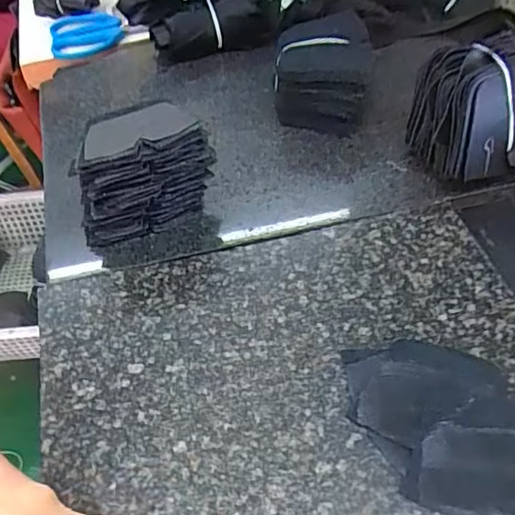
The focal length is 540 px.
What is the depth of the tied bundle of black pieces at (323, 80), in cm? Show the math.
Edge pixels: (338, 12), (338, 136)
Real size: about 11.9 cm
Size in the image = 136 - 12 = 124 px
Depth = focal length * real size / size in the image = 540 * 11.9 / 124 = 51.8 cm
